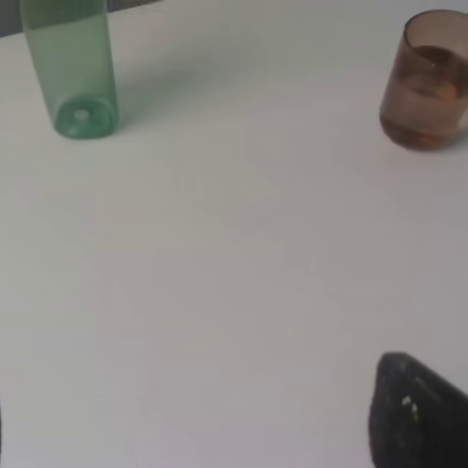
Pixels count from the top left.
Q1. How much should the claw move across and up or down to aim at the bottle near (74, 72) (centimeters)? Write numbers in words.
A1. Left by seven centimetres / up by one centimetre.

